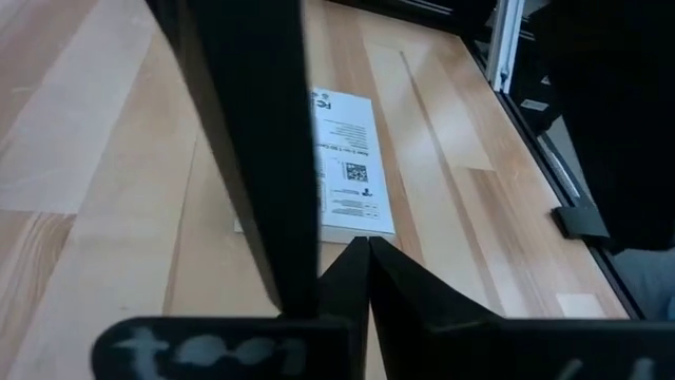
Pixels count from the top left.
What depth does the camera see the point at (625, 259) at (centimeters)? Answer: About 24.5 centimeters
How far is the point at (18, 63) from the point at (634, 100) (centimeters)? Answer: About 28.4 centimeters
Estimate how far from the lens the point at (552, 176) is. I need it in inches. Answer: About 11.1 inches
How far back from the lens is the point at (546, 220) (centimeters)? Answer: About 24.7 centimeters
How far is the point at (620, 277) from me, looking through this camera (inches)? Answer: About 9.1 inches
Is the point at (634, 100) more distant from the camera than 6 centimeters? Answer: Yes
